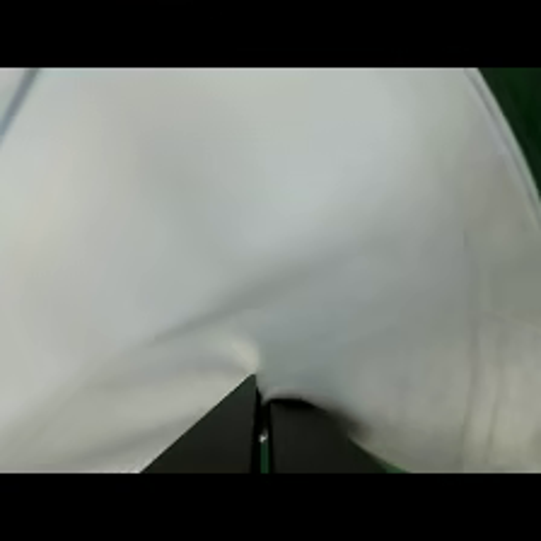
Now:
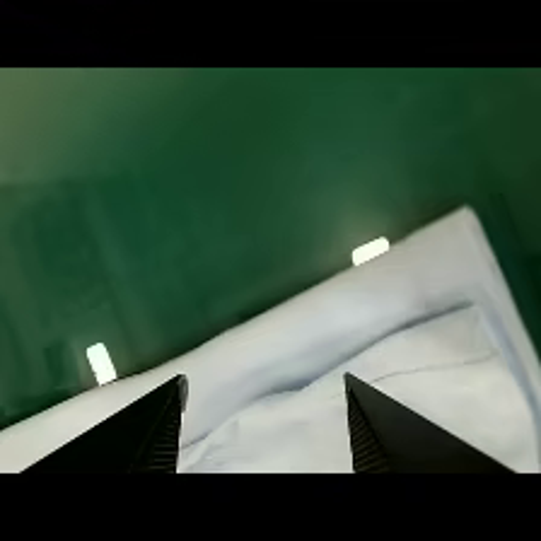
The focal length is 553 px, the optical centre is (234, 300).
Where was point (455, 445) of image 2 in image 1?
on the gripper
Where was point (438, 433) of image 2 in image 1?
on the gripper
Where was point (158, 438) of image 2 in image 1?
on the gripper
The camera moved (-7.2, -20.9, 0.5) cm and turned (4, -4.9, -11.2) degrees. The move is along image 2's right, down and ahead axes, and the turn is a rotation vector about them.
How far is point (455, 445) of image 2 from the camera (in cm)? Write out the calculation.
In image 1: it moves with the camera, so can't triangulate
Depth ~ 11.6 cm
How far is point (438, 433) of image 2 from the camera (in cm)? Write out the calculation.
In image 1: it moves with the camera, so can't triangulate
Depth ~ 12.2 cm
